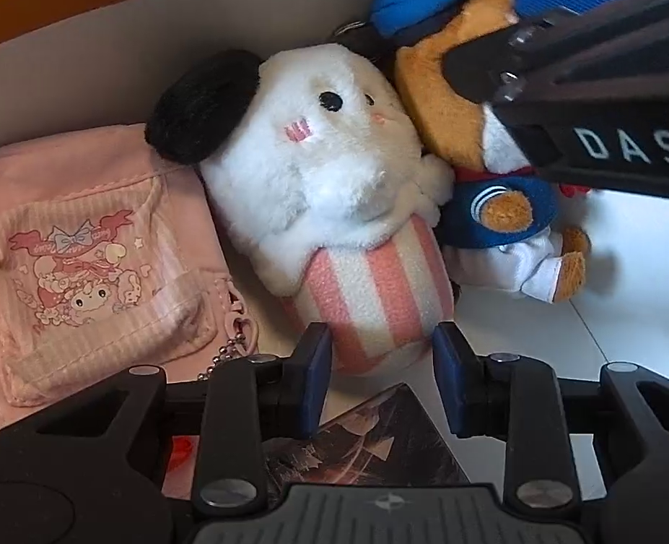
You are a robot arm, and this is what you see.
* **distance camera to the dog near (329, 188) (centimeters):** 14.7
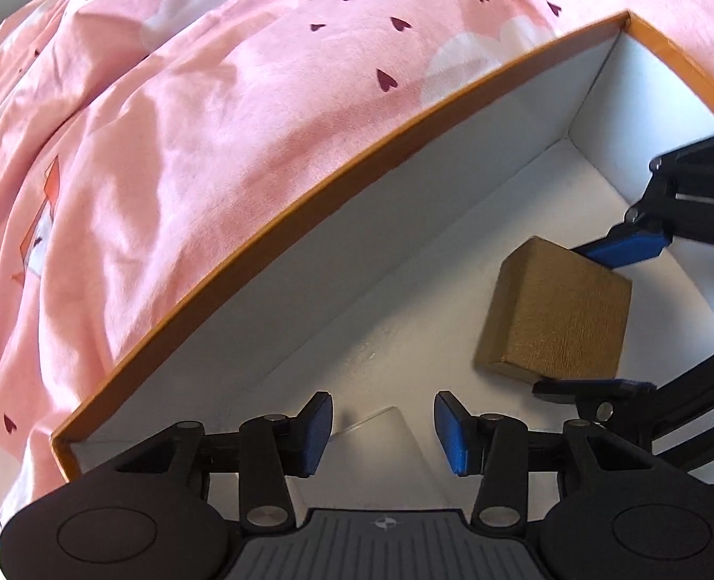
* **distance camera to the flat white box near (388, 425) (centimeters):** 19.3
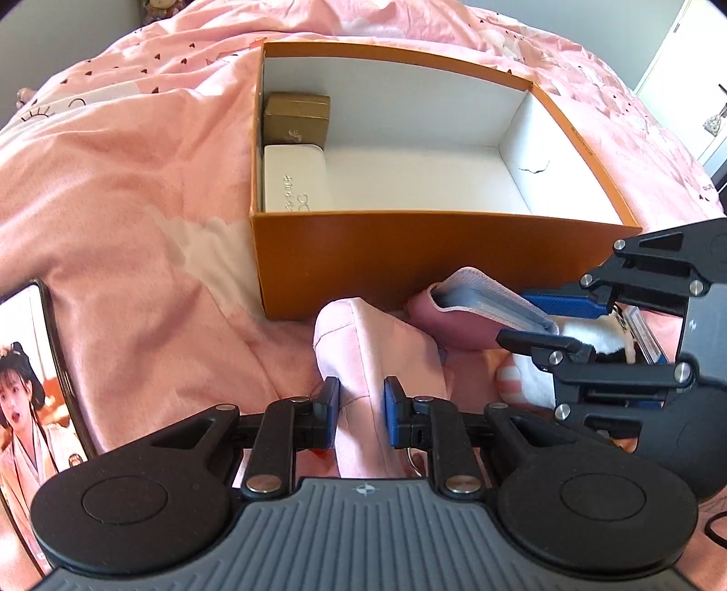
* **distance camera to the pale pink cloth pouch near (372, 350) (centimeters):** 15.0
